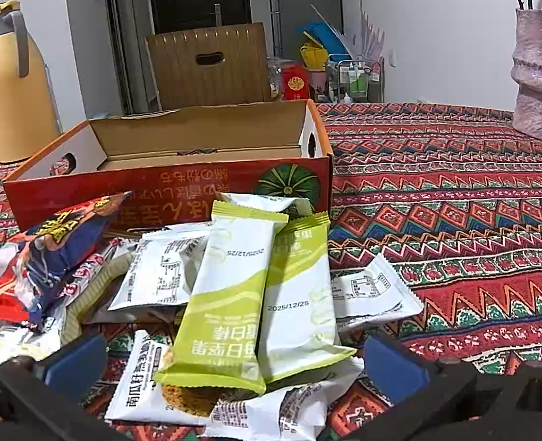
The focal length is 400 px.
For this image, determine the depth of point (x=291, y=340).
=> Depth: 7.9 in.
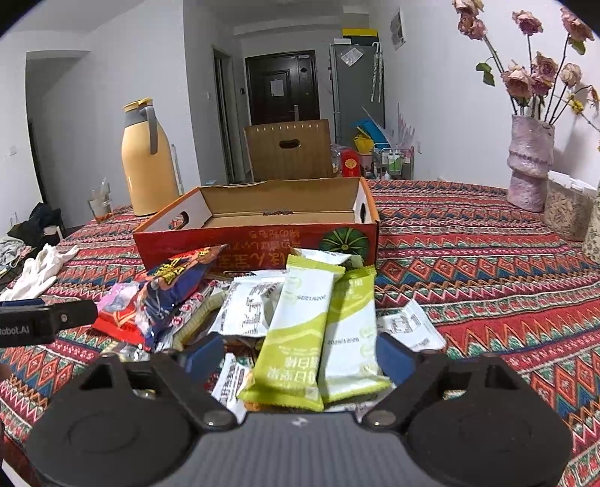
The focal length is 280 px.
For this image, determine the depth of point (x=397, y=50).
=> Depth: 67.5 in.
